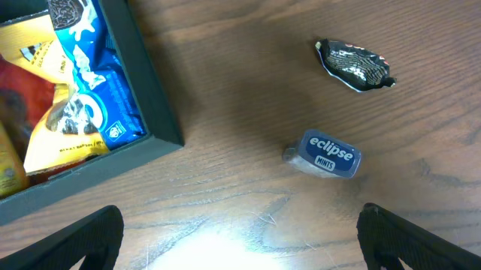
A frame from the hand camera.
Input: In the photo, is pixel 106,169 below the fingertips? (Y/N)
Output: N
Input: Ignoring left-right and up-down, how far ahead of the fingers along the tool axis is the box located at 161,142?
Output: 94 millimeters
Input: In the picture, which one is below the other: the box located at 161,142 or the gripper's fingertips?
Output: the gripper's fingertips
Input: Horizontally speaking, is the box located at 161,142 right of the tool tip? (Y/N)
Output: N
